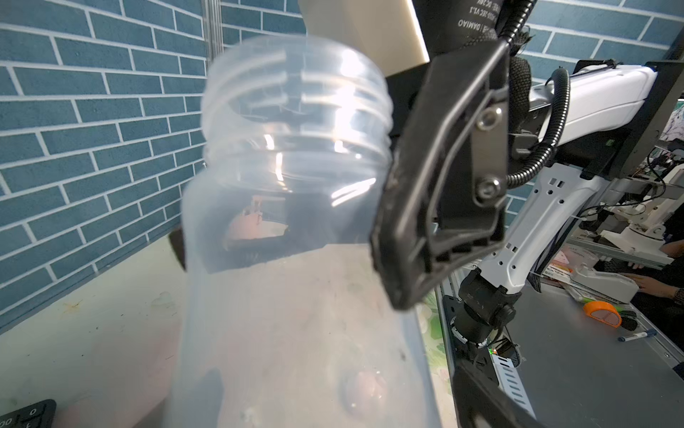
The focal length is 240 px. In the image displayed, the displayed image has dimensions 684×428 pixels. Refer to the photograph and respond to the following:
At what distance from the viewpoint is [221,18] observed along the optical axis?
63.1 cm

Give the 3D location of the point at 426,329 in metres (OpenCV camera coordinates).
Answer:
(0.191, 0.194, 0.495)

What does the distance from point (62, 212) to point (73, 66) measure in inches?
9.20

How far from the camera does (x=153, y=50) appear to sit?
51.4 centimetres

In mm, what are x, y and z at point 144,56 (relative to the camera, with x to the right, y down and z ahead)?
(-393, -337, 497)

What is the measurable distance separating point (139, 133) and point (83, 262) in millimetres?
273

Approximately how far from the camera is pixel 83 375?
33.8 cm

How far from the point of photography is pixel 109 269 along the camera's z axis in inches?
20.46

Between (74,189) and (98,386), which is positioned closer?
(98,386)

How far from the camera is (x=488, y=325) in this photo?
447mm

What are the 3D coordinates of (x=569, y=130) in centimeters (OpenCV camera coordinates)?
(24.7, -9.7, 25.2)

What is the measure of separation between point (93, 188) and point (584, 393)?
100.4 cm

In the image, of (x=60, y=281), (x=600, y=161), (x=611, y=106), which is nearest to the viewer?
(x=611, y=106)

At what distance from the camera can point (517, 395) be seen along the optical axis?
0.419 m

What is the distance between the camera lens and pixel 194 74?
2.046 feet

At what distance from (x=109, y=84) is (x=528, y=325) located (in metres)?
1.006

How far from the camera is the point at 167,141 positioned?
0.598 meters

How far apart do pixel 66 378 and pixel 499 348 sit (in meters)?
0.730

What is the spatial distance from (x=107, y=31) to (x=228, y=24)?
296mm

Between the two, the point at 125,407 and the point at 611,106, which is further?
the point at 125,407

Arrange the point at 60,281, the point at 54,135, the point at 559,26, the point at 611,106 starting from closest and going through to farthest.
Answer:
the point at 611,106
the point at 54,135
the point at 60,281
the point at 559,26

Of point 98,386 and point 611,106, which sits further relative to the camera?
point 98,386

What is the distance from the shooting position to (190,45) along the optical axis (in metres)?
0.592
